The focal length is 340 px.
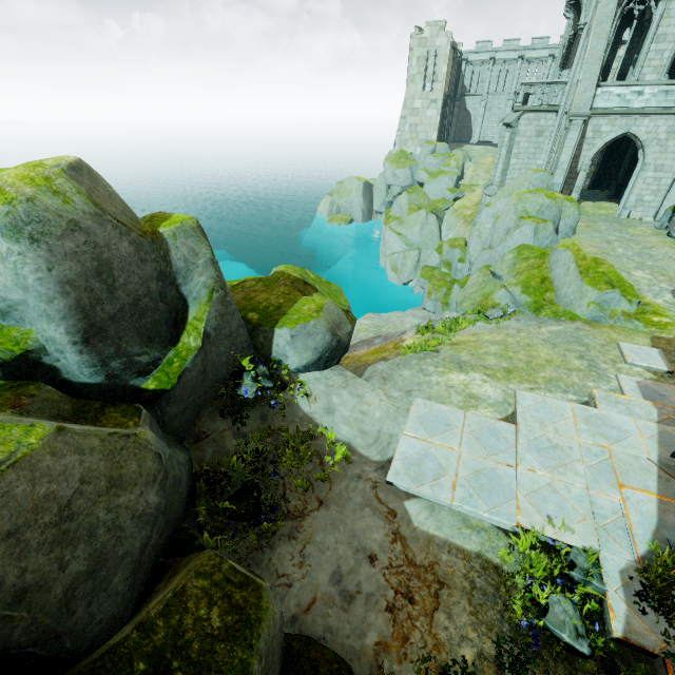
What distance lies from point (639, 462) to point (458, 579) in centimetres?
433

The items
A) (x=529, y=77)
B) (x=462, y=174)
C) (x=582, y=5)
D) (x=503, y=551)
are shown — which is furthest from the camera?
(x=529, y=77)

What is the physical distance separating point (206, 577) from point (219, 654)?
610 mm

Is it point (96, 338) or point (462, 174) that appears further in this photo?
point (462, 174)

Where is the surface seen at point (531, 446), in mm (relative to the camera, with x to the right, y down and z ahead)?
(3830, 2160, 6680)

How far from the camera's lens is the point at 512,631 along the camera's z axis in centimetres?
450

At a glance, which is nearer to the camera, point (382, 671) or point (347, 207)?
point (382, 671)

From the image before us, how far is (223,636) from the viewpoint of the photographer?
9.03ft

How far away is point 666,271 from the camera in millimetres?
14844

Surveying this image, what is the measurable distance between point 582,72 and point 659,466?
20.5 meters

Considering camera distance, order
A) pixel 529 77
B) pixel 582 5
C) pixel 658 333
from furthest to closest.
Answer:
pixel 529 77
pixel 582 5
pixel 658 333

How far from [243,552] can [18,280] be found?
190 inches

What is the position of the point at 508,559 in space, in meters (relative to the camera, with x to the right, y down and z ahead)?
(2.57, 3.34, 5.07)

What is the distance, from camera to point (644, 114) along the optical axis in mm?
19281

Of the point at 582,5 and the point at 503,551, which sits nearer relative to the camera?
the point at 503,551

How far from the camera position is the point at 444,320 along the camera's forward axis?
1255 centimetres

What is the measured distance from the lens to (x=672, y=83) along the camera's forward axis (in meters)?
18.7

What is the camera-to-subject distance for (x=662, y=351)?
9.66 meters

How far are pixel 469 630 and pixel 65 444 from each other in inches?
213

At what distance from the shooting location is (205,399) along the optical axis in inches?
247

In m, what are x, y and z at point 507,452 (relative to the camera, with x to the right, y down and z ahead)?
(3.36, 2.28, 6.65)

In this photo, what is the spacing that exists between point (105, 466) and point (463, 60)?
6488 cm

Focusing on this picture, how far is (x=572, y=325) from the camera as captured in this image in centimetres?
1101
